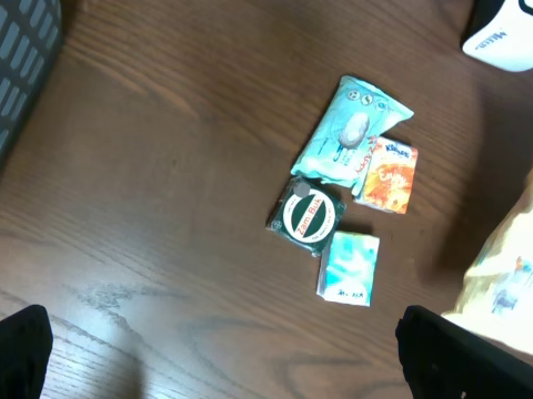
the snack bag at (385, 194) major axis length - 7 centimeters
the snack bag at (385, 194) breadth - 5 centimeters
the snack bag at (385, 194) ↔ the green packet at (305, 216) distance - 9 centimeters
